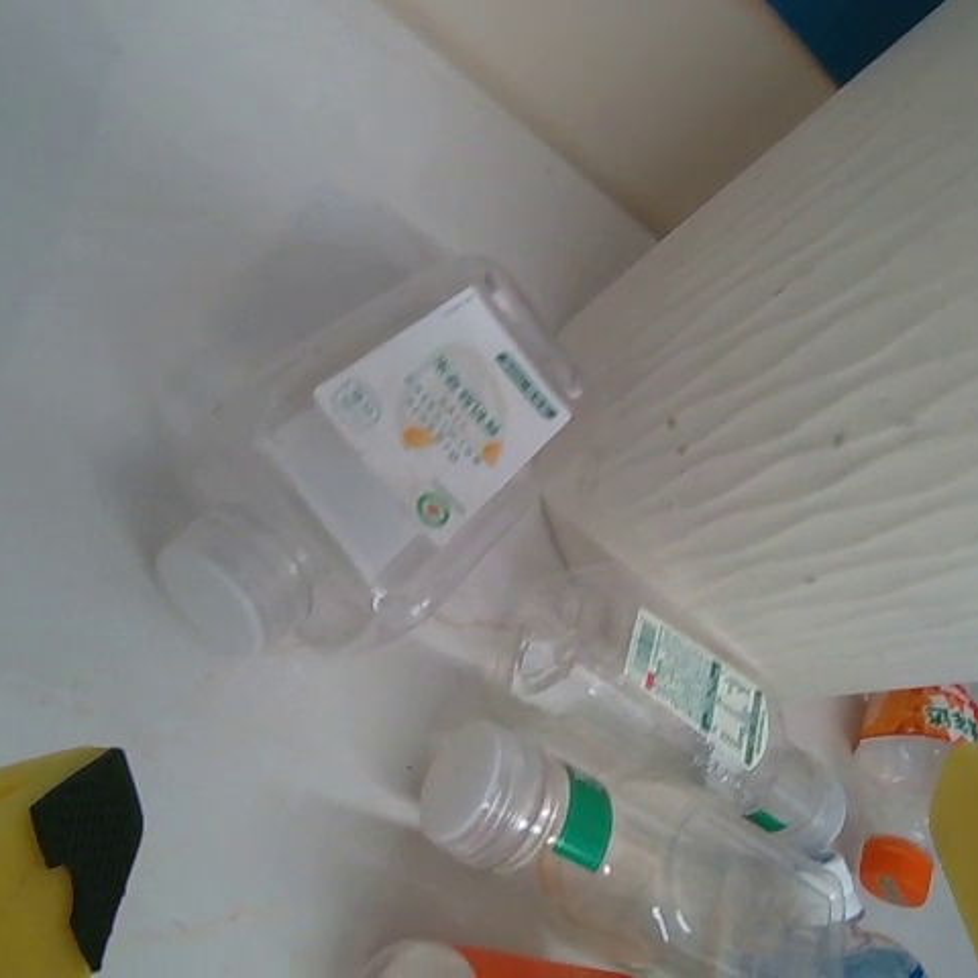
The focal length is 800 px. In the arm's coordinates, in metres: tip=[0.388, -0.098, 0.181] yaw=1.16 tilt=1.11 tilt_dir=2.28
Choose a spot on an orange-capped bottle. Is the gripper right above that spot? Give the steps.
Orange-capped bottle: pixel (905, 787)
Spot straight below the gripper: (118, 856)
Gap right in the image ≈ 0.343 m
Gap up in the image ≈ 0.039 m
Image right, in the arm's axes = (cos(yaw), sin(yaw)) = (cos(1.16), sin(1.16)) = (0.399, 0.917)
Image up, in the arm's axes = (-sin(yaw), cos(yaw)) = (-0.917, 0.399)
Move = gap right · image right + gap up · image up = 0.343 · (0.399, 0.917) + 0.039 · (-0.917, 0.399) = (0.101, 0.330) m
Target = tip + move = (0.388, -0.098) + (0.101, 0.330) = (0.489, 0.232) m
Length of the move = √(0.101² + 0.330²) = 0.345 m
Lined up (within 0.02 m)? 0.345 ≥ 0.02, so no
